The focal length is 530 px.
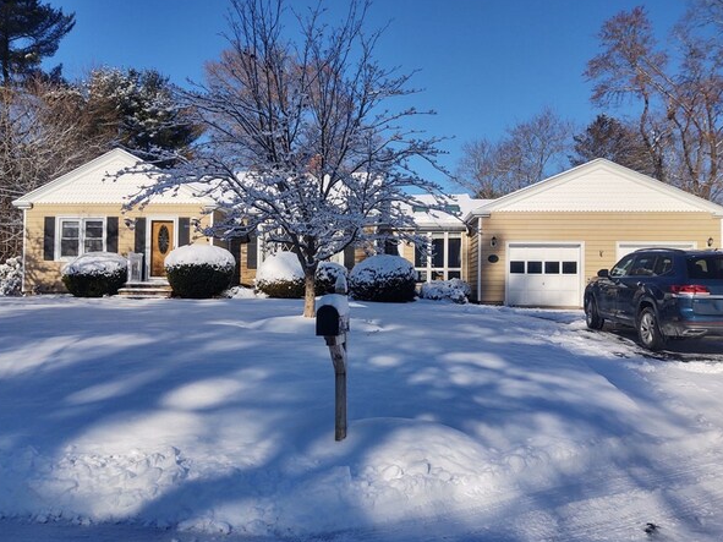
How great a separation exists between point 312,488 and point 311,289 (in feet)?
17.8

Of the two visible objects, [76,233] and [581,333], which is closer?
[581,333]

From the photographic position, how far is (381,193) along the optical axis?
7816 mm

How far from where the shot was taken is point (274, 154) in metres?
7.97

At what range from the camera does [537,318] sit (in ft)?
42.6

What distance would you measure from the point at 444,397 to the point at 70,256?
56.3ft

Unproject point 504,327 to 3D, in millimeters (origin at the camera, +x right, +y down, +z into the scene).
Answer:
(2743, 1078, 10263)

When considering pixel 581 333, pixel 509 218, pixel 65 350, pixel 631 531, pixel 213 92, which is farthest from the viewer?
pixel 509 218

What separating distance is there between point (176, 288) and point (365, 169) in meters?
9.00

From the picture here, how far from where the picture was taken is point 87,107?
27882mm

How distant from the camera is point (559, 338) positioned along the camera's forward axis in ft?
31.0

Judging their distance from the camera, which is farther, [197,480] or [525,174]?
[525,174]

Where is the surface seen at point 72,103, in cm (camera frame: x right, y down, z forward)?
(-1464, -850, 2677)

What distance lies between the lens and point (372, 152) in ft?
25.4

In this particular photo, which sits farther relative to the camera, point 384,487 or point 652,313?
point 652,313

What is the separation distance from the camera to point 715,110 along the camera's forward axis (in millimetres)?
28101

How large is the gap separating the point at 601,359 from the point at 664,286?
1583 millimetres

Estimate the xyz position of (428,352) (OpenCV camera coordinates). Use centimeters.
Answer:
(88, 107, 697)

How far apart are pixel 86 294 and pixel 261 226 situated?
376 inches

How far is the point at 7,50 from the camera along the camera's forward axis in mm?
27366

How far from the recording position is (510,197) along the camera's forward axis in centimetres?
1789

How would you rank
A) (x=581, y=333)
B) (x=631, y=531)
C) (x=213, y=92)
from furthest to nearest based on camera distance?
1. (x=581, y=333)
2. (x=213, y=92)
3. (x=631, y=531)

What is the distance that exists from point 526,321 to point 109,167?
584 inches
